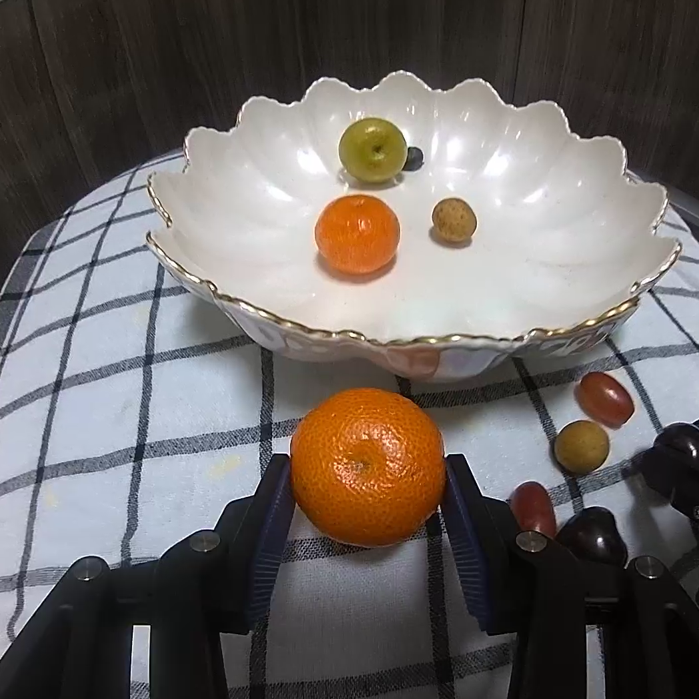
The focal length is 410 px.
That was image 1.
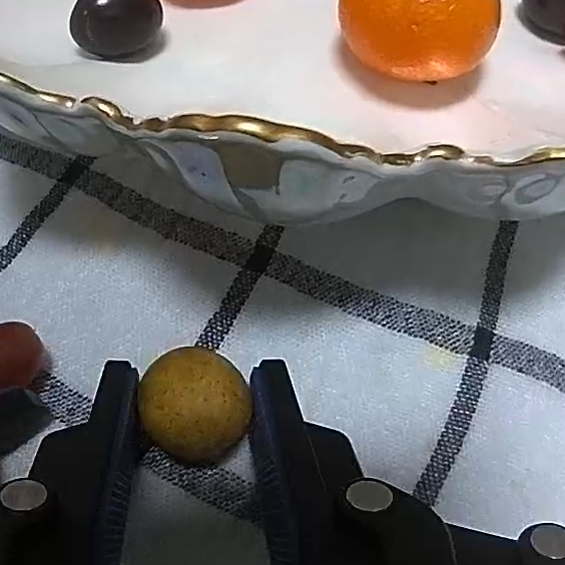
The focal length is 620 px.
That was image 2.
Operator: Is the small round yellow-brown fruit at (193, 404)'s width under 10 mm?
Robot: no
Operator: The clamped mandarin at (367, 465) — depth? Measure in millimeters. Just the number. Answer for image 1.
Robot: 103
